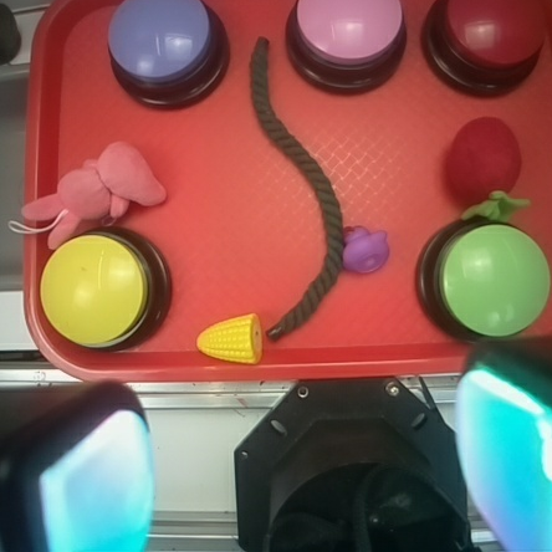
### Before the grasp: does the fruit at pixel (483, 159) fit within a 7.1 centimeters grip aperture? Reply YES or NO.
YES.

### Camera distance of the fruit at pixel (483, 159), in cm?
25.8 centimeters.

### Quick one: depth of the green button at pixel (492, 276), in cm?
25.3 centimeters.

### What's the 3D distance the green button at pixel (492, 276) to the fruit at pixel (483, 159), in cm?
7.4 centimeters.

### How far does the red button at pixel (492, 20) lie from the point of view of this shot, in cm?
26.6 centimeters.

